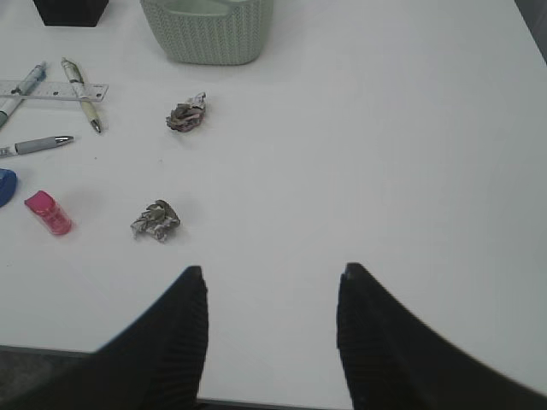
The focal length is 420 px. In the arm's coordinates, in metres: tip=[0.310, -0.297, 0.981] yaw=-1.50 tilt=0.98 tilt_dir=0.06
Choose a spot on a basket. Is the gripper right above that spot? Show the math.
Basket: at (209, 34)
Going straight down, the gripper lands at: (265, 381)
Gap right in the picture ≈ -0.060 m
Gap up in the picture ≈ 0.359 m
Picture right, in the arm's axes = (cos(yaw), sin(yaw)) = (cos(-1.50), sin(-1.50)) = (0.071, -0.997)
Picture up, in the arm's axes = (-sin(yaw), cos(yaw)) = (0.997, 0.071)
Move = gap right · picture right + gap up · picture up = -0.060 · (0.071, -0.997) + 0.359 · (0.997, 0.071) = (0.354, 0.085) m
New position = tip + move = (0.310, -0.297) + (0.354, 0.085) = (0.664, -0.212) m
Length of the move = √(0.354² + 0.085²) = 0.364 m
Lined up (within 0.02 m)? 0.364 ≥ 0.02, so no
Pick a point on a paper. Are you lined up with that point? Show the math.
Paper: at (155, 219)
Going straight down, the gripper lands at: (265, 381)
Gap right in the picture ≈ -0.094 m
Gap up in the picture ≈ 0.128 m
Picture right, in the arm's axes = (cos(yaw), sin(yaw)) = (cos(-1.50), sin(-1.50)) = (0.071, -0.997)
Picture up, in the arm's axes = (-sin(yaw), cos(yaw)) = (0.997, 0.071)
Move = gap right · picture right + gap up · picture up = -0.094 · (0.071, -0.997) + 0.128 · (0.997, 0.071) = (0.121, 0.103) m
New position = tip + move = (0.310, -0.297) + (0.121, 0.103) = (0.431, -0.194) m
Length of the move = √(0.121² + 0.103²) = 0.159 m
Lined up (within 0.02 m)? 0.159 ≥ 0.02, so no
